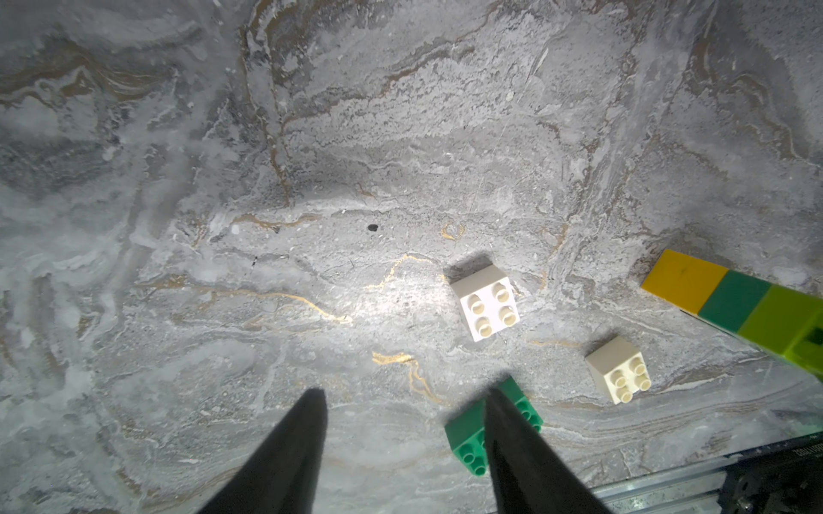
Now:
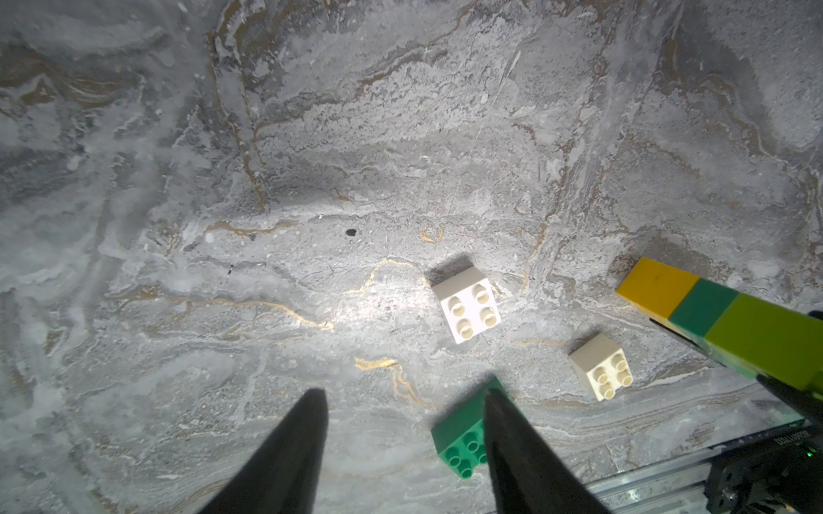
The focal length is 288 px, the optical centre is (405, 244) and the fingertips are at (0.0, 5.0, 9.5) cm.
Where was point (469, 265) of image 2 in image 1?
[488, 263]
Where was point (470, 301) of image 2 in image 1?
[490, 300]
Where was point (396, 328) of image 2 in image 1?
[414, 324]
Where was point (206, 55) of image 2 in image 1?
[238, 49]
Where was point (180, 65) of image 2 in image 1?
[212, 59]
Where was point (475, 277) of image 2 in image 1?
[495, 276]
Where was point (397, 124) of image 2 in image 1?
[422, 121]
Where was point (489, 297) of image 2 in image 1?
[509, 295]
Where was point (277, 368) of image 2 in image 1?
[296, 359]
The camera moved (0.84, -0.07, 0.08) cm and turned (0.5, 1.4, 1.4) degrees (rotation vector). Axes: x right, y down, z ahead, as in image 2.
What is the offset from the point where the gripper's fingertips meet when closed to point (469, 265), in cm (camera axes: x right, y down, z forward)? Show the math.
Match in image 1: (488, 263)
Lens distortion: small
Without the rotation = (488, 263) rotated by (-0.5, -1.4, -1.4) degrees = (481, 263)
Parallax in x = 481 - 469 = 12 px
Pixels from centre = 481 - 405 = 76 px
Depth = (focal length × move right - pixels from centre × move ahead) / parallax = (288 × 0.84 - 76 × 0.08) / 12 = (241.92 - 6.08) / 12 = 235.84 / 12 = 19.7 cm
Right of the camera = (x - centre x) × depth / focal length = (469 - 405) × 19.7 / 288 = 4.4 cm
Down from the camera = (y - centre y) × depth / focal length = (265 - 244) × 19.7 / 288 = 1.4 cm
From the fingertips = (right, down, depth) - fingertips = (4.4, 1.4, 19.7) - (0.0, 5.0, 9.5) = (4.4, -3.6, 10.2) cm
Between the fingers? no
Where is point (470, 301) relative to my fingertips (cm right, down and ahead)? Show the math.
Match in image 1: (490, 300)
Lens distortion: small
Without the rotation = (490, 300) rotated by (-0.5, -1.4, -1.4) degrees = (484, 300)
Parallax in x = 484 - 470 = 14 px
Pixels from centre = 484 - 405 = 79 px
Depth = (focal length × move right - pixels from centre × move ahead) / parallax = (288 × 0.84 - 79 × 0.08) / 14 = (241.92 - 6.32) / 14 = 235.6 / 14 = 16.8 cm
Right of the camera = (x - centre x) × depth / focal length = (470 - 405) × 16.8 / 288 = 3.8 cm
Down from the camera = (y - centre y) × depth / focal length = (301 - 244) × 16.8 / 288 = 3.3 cm
From the fingertips = (right, down, depth) - fingertips = (3.8, 3.3, 16.8) - (0.0, 5.0, 9.5) = (3.8, -1.7, 7.3) cm
Between the fingers? no
